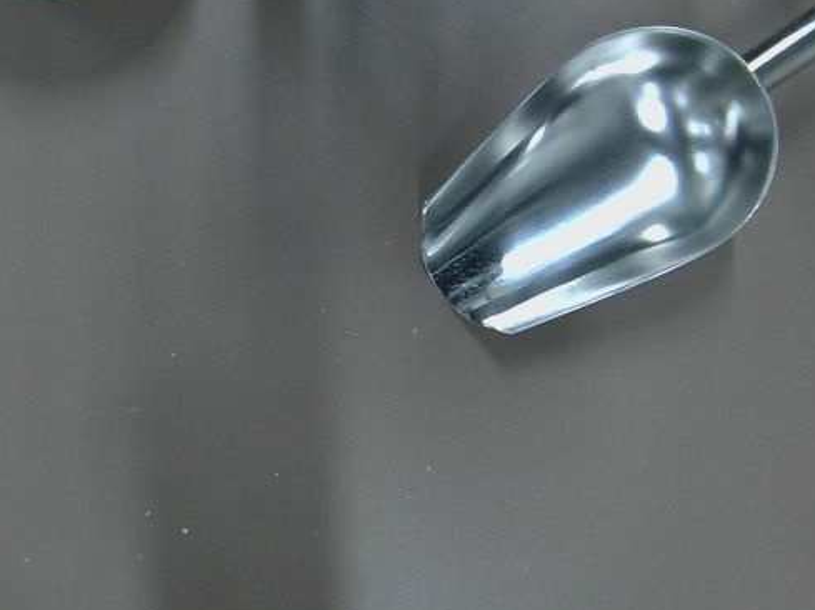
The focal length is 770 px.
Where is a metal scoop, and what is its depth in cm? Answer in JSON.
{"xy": [632, 164], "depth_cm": 32.7}
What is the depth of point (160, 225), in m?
0.376
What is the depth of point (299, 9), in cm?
37.5
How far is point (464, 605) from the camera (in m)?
0.353
